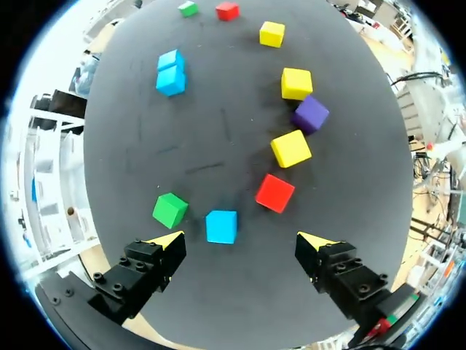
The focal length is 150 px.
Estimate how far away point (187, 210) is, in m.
0.188
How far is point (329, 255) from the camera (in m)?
0.063
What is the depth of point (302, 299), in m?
0.177
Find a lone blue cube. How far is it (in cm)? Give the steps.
Pixel: (221, 227)
Edge pixels: (205, 227), (237, 227)
Span in the image = 237 - 205 = 32 px
Physical span ~ 3.4 cm
Depth = focal length * physical span / span in the image = 150 * 3.4 / 32 = 15.9 cm
